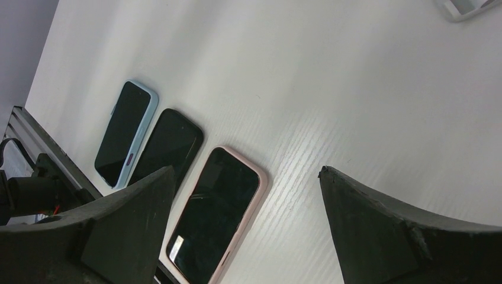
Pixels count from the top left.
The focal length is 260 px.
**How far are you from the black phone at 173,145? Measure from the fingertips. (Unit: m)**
around 0.184 m

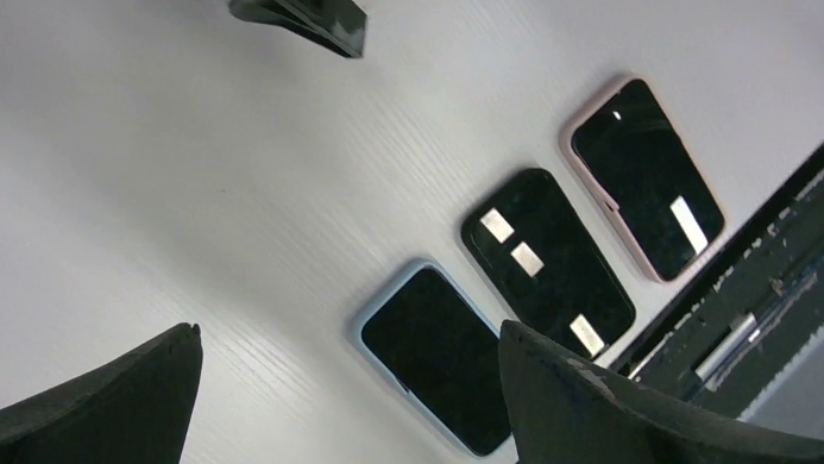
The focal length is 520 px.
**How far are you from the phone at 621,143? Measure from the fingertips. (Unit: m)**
around 0.299 m

